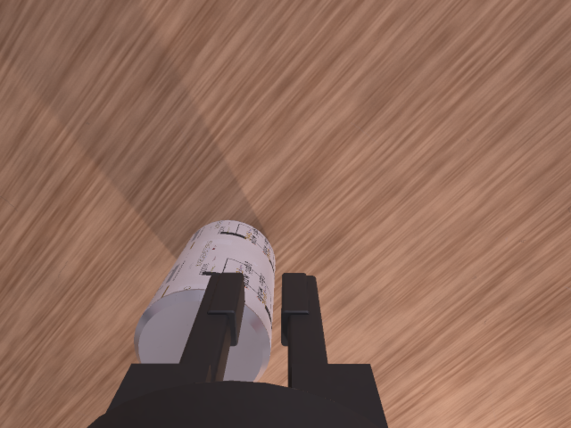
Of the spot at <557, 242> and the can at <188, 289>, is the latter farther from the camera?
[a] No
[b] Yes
a
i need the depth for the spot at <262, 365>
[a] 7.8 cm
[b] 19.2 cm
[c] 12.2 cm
b
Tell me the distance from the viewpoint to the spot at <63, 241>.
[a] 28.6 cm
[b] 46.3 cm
a
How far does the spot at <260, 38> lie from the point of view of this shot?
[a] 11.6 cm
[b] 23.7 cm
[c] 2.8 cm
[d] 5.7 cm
b
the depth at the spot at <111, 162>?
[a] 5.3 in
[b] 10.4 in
b
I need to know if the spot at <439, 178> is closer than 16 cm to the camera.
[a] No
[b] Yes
a
